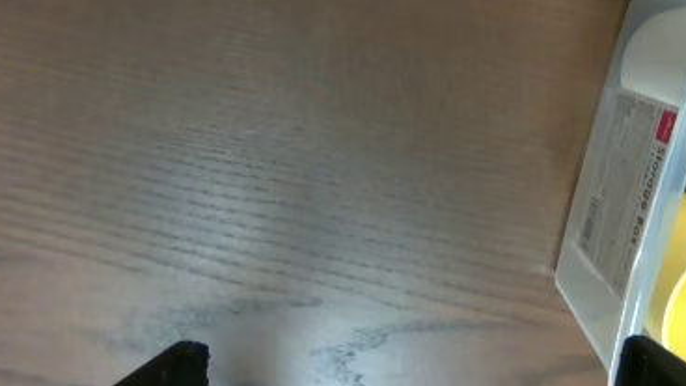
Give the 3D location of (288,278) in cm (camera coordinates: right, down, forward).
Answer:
(-2.7, 4.4, 31.9)

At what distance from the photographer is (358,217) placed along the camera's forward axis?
0.310m

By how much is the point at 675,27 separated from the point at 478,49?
8.9 centimetres

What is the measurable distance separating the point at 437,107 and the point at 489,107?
0.086 feet

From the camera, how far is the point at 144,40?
0.279m

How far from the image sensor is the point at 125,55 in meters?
0.281

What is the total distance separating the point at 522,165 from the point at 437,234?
57 mm

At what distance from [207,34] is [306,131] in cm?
6.3

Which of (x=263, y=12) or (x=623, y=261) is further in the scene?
(x=263, y=12)

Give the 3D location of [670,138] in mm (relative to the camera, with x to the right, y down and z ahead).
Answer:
(120, -20, 210)

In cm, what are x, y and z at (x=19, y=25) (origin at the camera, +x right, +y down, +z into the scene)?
(-14.2, -7.4, 27.6)

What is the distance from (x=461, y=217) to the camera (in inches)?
12.29

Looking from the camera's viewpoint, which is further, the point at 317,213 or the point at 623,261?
the point at 317,213

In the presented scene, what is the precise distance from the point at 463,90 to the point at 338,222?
91mm

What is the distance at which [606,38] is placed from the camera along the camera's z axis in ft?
0.934

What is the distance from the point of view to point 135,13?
27.5 centimetres

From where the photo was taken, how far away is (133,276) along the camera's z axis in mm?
316

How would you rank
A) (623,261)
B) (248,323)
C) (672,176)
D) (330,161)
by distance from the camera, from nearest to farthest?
(672,176) → (623,261) → (330,161) → (248,323)

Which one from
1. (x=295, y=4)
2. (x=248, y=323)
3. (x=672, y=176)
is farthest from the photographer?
(x=248, y=323)

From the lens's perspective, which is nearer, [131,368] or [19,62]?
[19,62]

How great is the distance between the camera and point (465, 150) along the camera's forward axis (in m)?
0.301

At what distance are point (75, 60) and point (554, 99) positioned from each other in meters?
0.227

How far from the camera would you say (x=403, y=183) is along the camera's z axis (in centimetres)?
30.5
